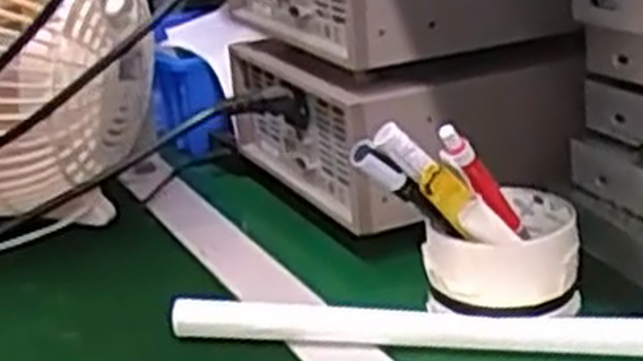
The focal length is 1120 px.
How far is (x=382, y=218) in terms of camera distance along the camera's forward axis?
0.718 m

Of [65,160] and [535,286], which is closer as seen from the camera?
[535,286]

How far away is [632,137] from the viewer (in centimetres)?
68.2

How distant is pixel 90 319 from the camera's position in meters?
0.664

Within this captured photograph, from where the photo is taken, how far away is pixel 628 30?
66.2 cm

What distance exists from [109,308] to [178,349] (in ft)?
0.194

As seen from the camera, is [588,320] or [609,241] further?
[609,241]

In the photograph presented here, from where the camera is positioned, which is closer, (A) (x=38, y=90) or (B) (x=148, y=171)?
(A) (x=38, y=90)

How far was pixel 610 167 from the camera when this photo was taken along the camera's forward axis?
0.694 m

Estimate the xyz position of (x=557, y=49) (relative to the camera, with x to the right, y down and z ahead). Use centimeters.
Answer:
(15.7, -8.7, 73.8)

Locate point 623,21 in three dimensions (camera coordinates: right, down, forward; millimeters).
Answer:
(182, -96, 662)

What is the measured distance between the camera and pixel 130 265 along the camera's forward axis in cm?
73.4

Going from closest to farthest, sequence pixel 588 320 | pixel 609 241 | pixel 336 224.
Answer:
pixel 588 320
pixel 609 241
pixel 336 224

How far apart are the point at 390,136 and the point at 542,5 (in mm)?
196

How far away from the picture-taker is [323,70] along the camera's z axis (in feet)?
2.438

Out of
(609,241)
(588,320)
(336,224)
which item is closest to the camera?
(588,320)

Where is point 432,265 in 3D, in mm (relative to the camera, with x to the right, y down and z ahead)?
(63, 48, 636)

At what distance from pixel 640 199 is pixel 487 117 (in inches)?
4.63

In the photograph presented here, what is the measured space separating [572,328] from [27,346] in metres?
0.305

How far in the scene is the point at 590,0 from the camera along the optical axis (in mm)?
677

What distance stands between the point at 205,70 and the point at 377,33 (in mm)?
298

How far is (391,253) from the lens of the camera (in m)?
0.729

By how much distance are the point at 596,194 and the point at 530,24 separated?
121 mm
